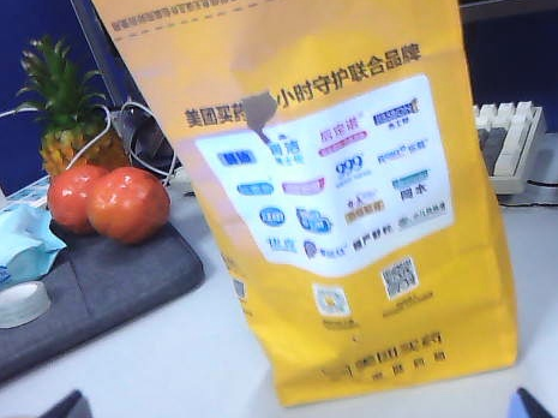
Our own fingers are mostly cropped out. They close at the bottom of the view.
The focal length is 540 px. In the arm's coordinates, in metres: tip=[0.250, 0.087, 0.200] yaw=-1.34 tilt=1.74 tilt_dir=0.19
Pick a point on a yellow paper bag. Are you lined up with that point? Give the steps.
Yellow paper bag: at (334, 139)
Spot straight below the gripper: below the image
Offset right in the image ≈ -0.003 m
Offset up in the image ≈ 0.161 m
Image right, in the arm's axes = (cos(yaw), sin(yaw)) = (cos(-1.34), sin(-1.34)) = (0.229, -0.973)
Image up, in the arm's axes = (-sin(yaw), cos(yaw)) = (0.973, 0.229)
Move = offset right * image right + offset up * image up = -0.003 * (0.229, -0.973) + 0.161 * (0.973, 0.229) = (0.156, 0.040) m
Goal = tip + move = (0.250, 0.087) + (0.156, 0.040) = (0.406, 0.127) m
Distance to move = sqrt(0.156^2 + 0.040^2) = 0.161 m
Lined up (within 0.02 m)? 0.161 >= 0.02, so no
